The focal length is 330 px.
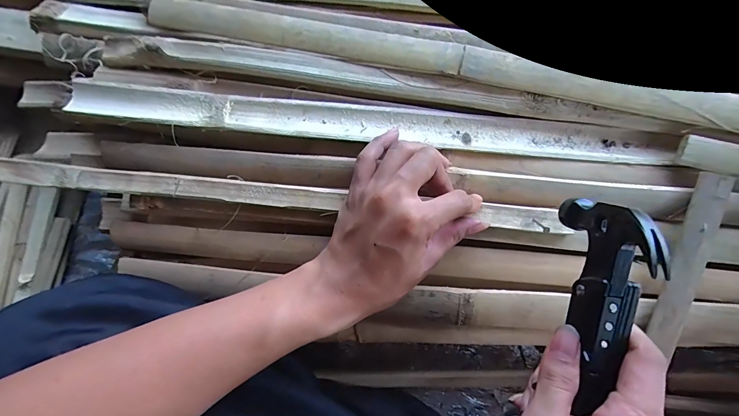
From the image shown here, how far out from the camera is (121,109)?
1.009 feet

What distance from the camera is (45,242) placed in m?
0.43

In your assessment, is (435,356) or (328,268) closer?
(328,268)

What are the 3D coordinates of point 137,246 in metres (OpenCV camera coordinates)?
(-0.220, 0.036, 0.316)

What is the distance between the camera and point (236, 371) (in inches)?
8.70

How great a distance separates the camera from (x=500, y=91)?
27.6 centimetres

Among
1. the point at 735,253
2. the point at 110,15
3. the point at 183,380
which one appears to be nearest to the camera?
the point at 183,380

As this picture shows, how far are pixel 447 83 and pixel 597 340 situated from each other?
0.21 m

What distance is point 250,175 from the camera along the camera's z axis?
29.9 centimetres

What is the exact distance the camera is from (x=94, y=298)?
0.874 ft

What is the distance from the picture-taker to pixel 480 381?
343 mm

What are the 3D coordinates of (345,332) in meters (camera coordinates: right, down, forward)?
(-0.021, 0.113, 0.302)

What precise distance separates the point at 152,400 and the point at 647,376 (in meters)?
0.28

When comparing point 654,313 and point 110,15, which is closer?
point 654,313

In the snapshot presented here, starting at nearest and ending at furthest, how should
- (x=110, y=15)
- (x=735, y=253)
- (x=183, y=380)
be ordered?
(x=183, y=380)
(x=735, y=253)
(x=110, y=15)

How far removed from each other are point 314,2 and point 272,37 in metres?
0.06

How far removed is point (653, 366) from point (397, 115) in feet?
0.78

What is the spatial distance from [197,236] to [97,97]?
156mm

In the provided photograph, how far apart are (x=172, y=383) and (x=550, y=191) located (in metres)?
0.30

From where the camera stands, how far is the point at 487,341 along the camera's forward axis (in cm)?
29.1

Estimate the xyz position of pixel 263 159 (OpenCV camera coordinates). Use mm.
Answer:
(-94, -43, 296)

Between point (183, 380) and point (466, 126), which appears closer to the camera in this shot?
point (183, 380)

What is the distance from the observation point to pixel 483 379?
0.34 m
